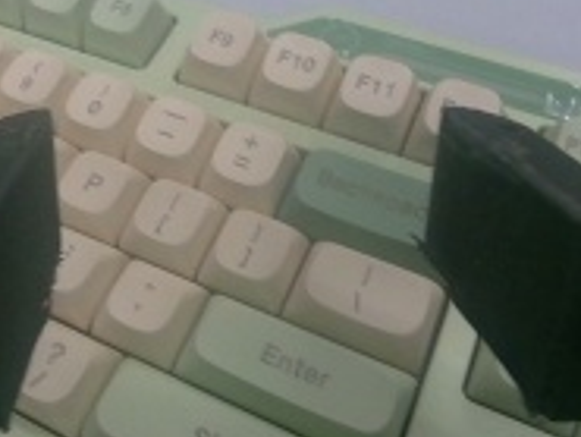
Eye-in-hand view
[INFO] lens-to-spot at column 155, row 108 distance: 150mm
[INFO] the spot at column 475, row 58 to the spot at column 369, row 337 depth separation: 38mm
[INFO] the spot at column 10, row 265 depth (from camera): 76mm
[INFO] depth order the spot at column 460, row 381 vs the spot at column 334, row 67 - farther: The spot at column 334, row 67
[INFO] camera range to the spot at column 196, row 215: 140mm
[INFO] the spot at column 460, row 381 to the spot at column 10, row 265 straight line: 86mm
